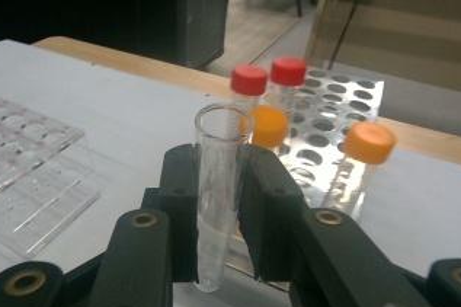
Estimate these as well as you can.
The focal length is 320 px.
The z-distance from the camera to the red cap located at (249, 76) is 177 mm.
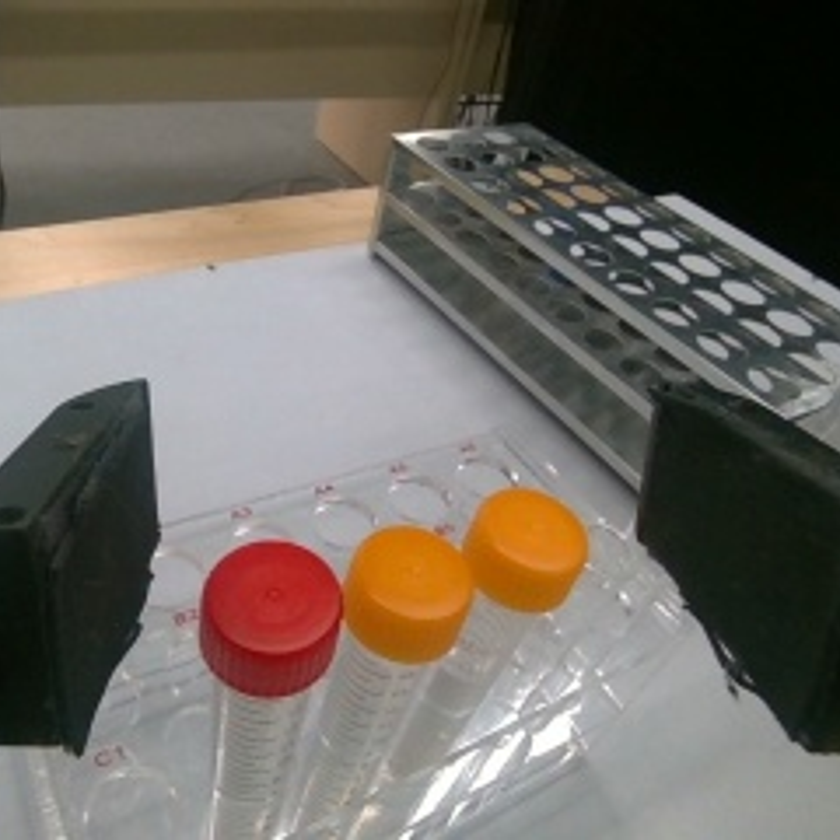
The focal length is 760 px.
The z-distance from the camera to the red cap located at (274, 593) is 108 mm.
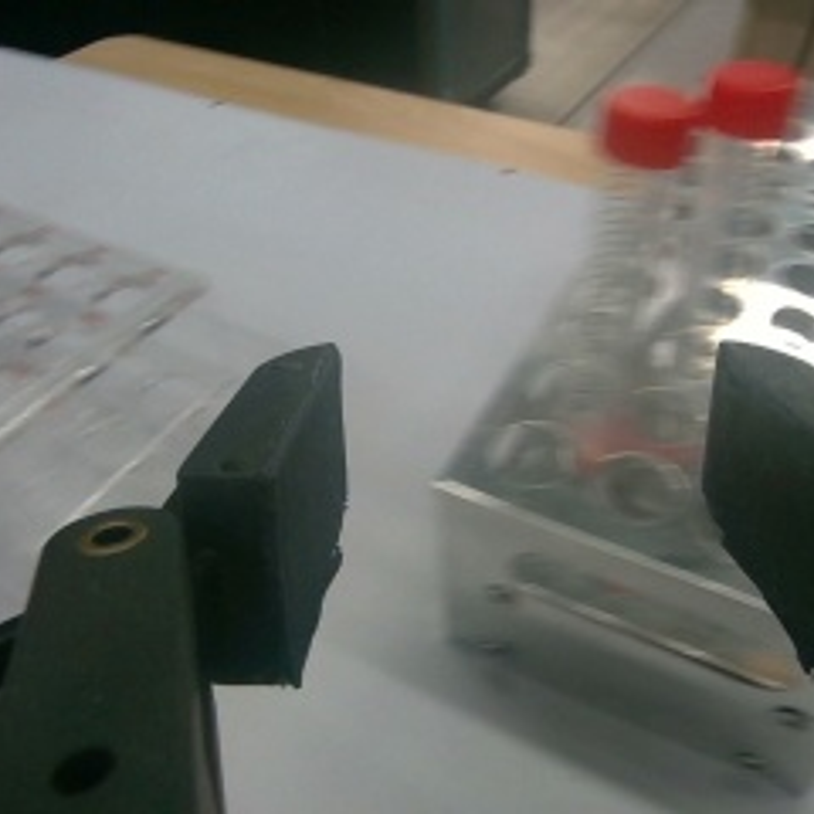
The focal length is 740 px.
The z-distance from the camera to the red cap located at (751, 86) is 156 mm.
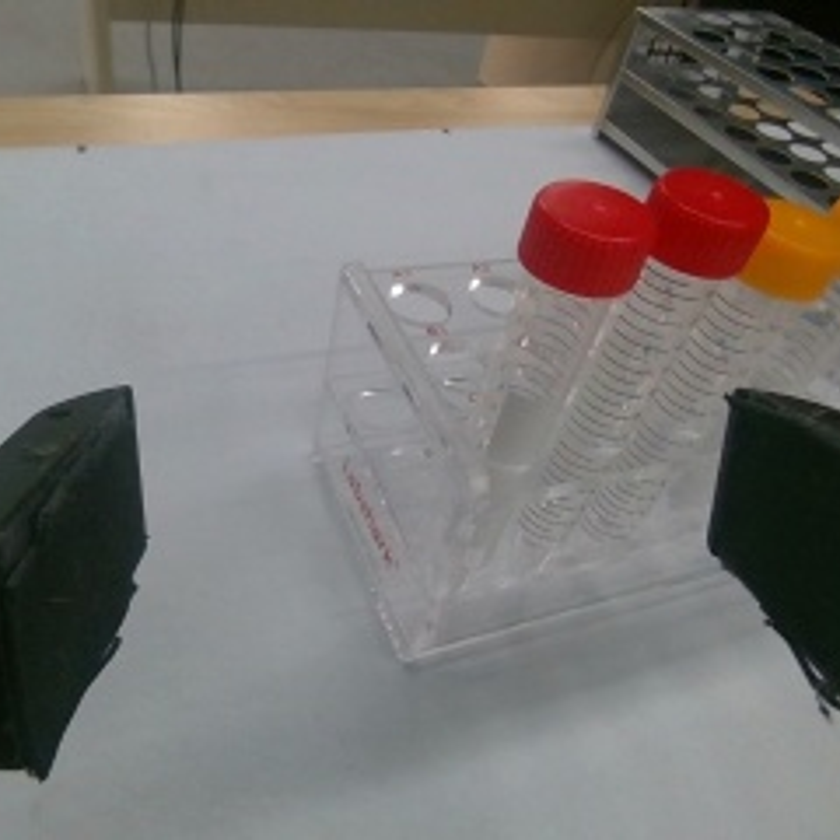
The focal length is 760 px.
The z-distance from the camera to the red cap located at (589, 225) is 121 mm.
